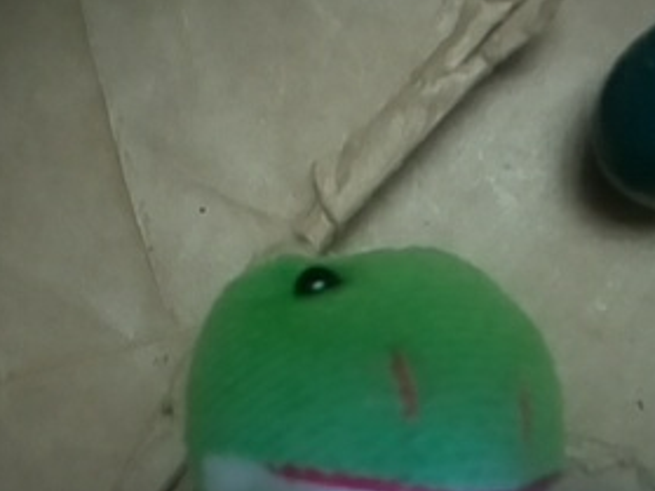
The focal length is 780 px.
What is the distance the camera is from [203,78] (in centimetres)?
9.2

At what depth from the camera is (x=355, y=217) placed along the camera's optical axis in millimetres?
90

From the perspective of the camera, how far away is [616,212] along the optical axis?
0.289ft

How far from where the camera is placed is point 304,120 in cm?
9.0

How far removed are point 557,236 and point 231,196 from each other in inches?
1.48

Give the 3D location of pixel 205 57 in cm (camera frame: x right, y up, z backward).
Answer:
(-1.4, 2.2, -9.2)

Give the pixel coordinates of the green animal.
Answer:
[376, 449]

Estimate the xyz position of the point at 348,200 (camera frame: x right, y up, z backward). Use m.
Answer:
(0.002, 0.005, -0.085)

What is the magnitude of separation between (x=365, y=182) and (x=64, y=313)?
1.55 inches

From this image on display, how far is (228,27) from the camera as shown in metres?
0.092

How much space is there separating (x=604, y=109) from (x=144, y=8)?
53 mm

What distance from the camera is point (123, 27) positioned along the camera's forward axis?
9.4cm

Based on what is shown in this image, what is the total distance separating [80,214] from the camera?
0.306ft

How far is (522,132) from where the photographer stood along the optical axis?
8.9 cm
